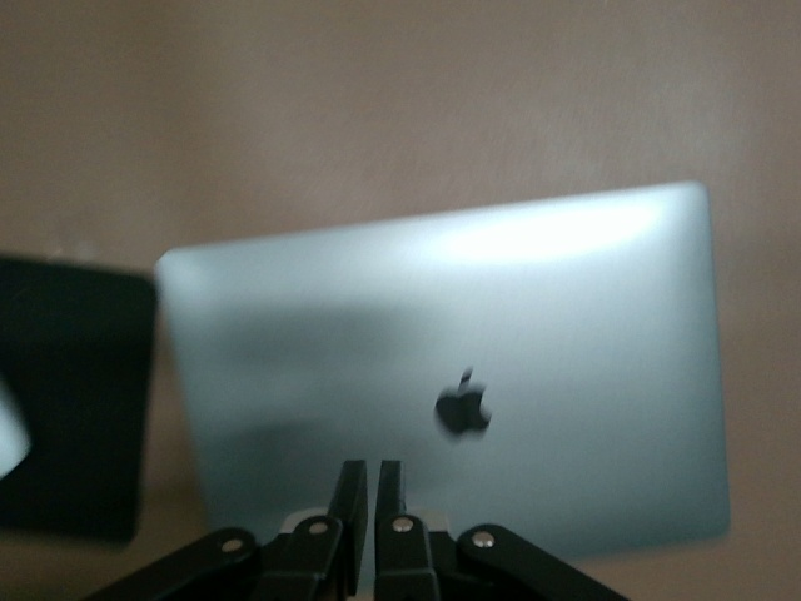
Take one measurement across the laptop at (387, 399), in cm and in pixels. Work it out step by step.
True size ~ 30.1 cm
Opposite edges: (191, 424), (718, 359)
Apparent size = sqrt((718 - 191)**2 + (424 - 359)**2) = 531 px
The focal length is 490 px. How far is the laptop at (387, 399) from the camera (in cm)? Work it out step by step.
Depth = focal length * true size / apparent size = 490 * 30.1 / 531 = 27.8 cm
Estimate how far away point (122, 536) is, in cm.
28.0
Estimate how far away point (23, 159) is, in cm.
26.0
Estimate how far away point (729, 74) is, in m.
0.266
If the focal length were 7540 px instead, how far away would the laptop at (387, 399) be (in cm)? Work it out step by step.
Depth = focal length * true size / apparent size = 7540 * 30.1 / 531 = 427.4 cm
